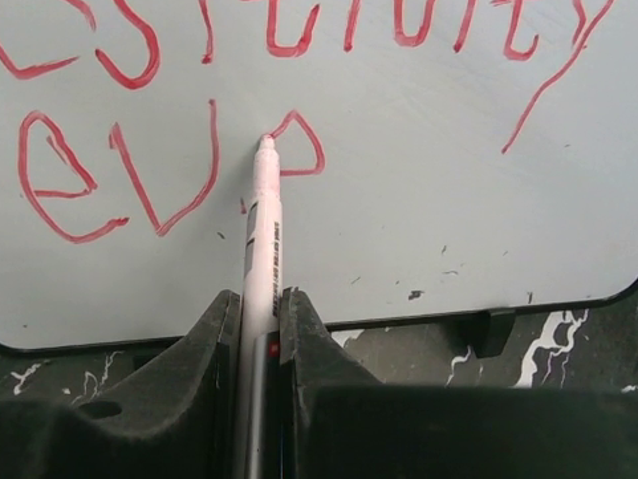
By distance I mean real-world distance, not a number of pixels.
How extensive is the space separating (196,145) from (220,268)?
0.055 metres

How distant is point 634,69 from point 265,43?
0.400 feet

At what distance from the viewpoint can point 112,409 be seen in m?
0.073

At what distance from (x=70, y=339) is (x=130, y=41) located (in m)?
0.131

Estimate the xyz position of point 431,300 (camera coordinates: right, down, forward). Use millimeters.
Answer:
(48, 26, 251)

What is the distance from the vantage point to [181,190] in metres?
0.193

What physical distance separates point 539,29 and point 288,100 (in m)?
0.079

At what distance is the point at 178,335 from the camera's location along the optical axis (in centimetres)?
24.0

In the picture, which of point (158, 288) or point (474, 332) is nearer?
point (158, 288)

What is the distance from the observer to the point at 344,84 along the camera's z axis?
0.177 m

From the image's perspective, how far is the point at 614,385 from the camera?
311mm

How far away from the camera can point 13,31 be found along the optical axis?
150 mm

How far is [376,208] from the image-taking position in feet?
0.696

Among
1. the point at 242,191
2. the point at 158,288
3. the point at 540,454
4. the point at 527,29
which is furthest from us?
the point at 158,288

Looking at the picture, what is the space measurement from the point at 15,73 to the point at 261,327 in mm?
102

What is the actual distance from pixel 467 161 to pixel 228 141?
0.277 ft

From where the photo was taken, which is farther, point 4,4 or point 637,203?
point 637,203

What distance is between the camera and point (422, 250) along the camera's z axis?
231mm

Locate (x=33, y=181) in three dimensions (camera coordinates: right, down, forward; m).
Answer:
(-0.092, -0.019, 0.180)

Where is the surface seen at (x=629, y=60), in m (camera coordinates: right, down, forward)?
(0.100, -0.058, 0.189)

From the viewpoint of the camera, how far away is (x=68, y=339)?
23.1cm

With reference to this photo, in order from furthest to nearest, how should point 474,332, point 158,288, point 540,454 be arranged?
point 474,332 > point 158,288 > point 540,454

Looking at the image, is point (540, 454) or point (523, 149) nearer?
point (540, 454)
